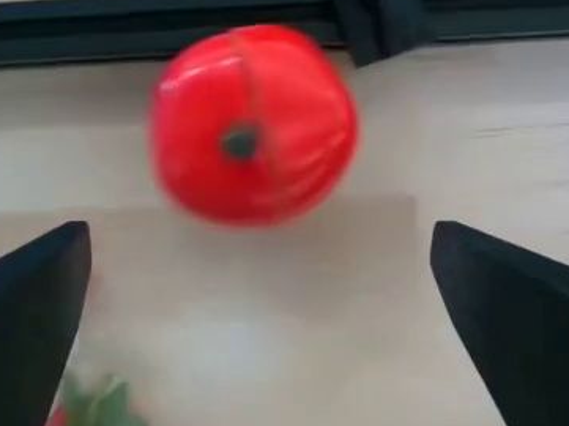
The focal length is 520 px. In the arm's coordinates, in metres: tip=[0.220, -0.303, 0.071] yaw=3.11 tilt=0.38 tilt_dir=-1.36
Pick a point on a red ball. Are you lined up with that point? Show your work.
Red ball: at (252, 123)
Where the gripper would land: (278, 227)
Gap right in the picture ~ -0.007 m
Gap up in the picture ~ 0.027 m
Picture right, in the arm's axes = (cos(yaw), sin(yaw)) = (cos(3.11), sin(3.11)) = (-1.000, 0.032)
Picture up, in the arm's axes = (-sin(yaw), cos(yaw)) = (-0.032, -1.000)
Move = gap right * picture right + gap up * picture up = -0.007 * (-1.000, 0.032) + 0.027 * (-0.032, -1.000) = (0.006, -0.027) m
New position = tip + move = (0.220, -0.303) + (0.006, -0.027) = (0.226, -0.330) m
Length of the move = sqrt(0.006**2 + (-0.027)**2) = 0.028 m
Lined up (within 0.02 m)? 0.028 >= 0.02, so no
